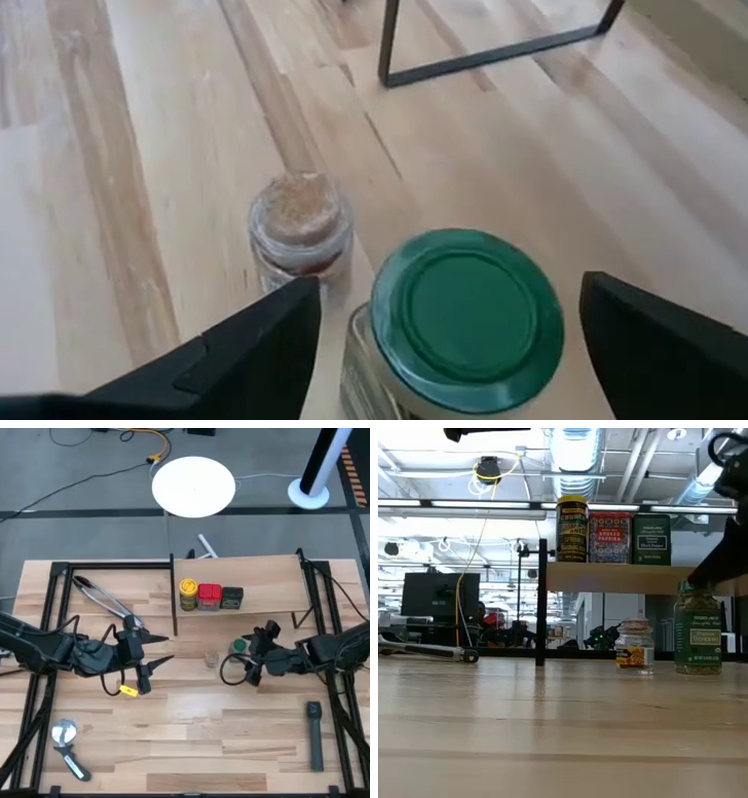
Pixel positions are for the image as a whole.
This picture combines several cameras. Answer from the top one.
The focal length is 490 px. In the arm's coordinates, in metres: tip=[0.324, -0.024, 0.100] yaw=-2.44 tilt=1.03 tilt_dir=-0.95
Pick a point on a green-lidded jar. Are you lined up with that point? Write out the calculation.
Green-lidded jar: at (456, 344)
Where the gripper would land, going straight down: (457, 296)
Offset right in the image: about 0.000 m
Offset up in the image: about -0.011 m
Image right, in the arm's axes = (cos(yaw), sin(yaw)) = (cos(-2.44), sin(-2.44)) = (-0.764, -0.645)
Image up, in the arm's axes = (-sin(yaw), cos(yaw)) = (0.645, -0.764)
Move = offset right * image right + offset up * image up = 0.000 * (-0.764, -0.645) + (-0.011) * (0.645, -0.764) = (-0.007, 0.008) m
New position = tip + move = (0.324, -0.024) + (-0.007, 0.008) = (0.317, -0.016) m
Length of the move = sqrt((-0.007)^2 + 0.008^2) = 0.011 m
Lined up (within 0.02 m)? 0.011 < 0.02, so yes
